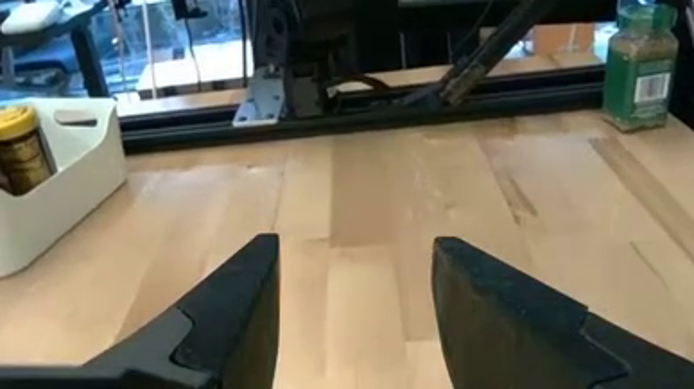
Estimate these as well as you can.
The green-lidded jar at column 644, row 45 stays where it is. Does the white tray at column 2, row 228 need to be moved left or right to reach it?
right

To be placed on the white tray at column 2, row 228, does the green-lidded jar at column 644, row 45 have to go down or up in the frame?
down

